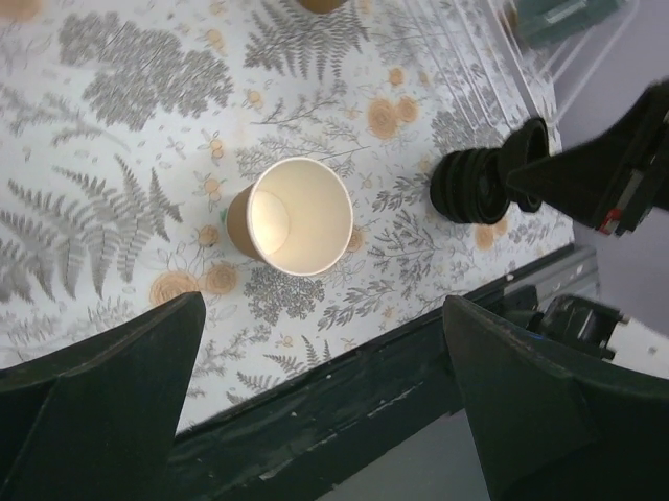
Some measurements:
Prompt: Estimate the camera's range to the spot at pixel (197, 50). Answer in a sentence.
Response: It's 0.350 meters away.

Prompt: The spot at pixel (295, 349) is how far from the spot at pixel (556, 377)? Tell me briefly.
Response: Best guess: 0.342 meters.

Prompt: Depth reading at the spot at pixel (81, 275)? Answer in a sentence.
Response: The camera is 0.306 meters from the spot at pixel (81, 275).

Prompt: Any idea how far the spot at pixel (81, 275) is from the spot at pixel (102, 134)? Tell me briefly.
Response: roughly 0.109 meters

